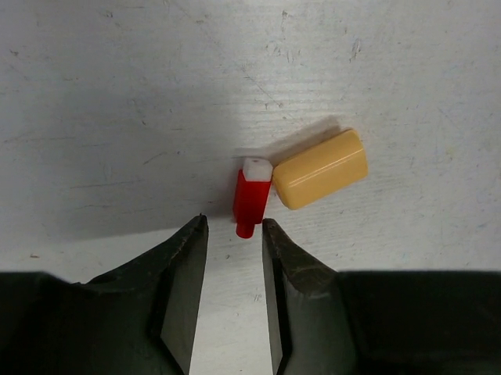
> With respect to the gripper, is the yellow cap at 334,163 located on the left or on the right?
For alignment with the yellow cap at 334,163, the direction of travel is right.
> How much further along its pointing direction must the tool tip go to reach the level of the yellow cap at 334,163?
The along-axis distance from the fingertips to the yellow cap at 334,163 works out to 10mm.
